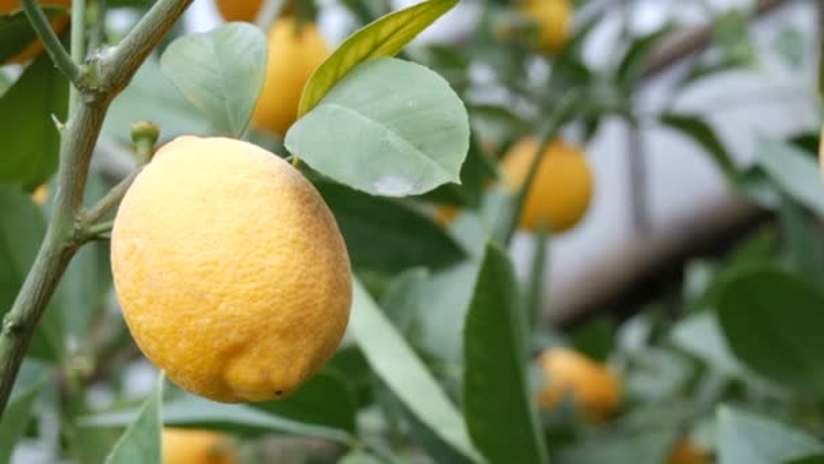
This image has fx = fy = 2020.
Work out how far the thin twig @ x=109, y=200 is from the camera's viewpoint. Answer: 61.2cm
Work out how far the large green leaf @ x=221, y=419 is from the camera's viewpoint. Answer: 80.2cm
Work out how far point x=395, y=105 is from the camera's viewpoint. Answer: 59.1cm
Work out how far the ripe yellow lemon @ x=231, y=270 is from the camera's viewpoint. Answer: 57.8cm
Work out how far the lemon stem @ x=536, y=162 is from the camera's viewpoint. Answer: 98.7cm
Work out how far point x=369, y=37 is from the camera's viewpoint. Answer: 61.1cm
